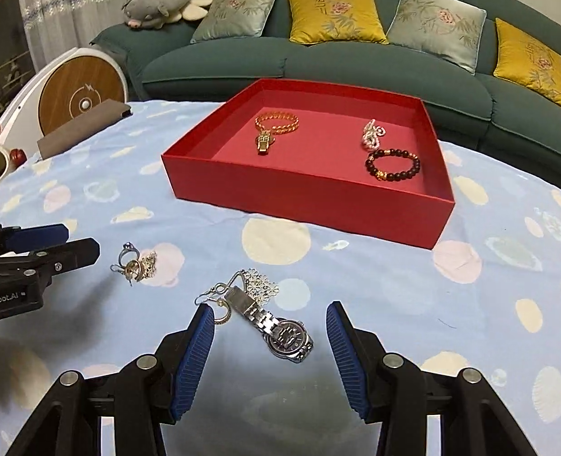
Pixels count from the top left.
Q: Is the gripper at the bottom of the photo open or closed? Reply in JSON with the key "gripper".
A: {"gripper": "open"}
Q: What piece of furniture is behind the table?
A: A sofa with cushions on it is behind the table.
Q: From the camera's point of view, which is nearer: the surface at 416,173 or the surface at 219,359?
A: The surface at 219,359
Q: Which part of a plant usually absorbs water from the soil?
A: The roots
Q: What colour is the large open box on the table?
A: The large open box is red.
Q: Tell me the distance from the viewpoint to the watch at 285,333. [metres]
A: About 0.155 m
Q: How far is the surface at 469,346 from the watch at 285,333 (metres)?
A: About 0.126 m
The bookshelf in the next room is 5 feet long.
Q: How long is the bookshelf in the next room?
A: The bookshelf in the next room is 5 feet long.
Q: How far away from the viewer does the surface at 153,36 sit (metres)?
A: About 1.023 m
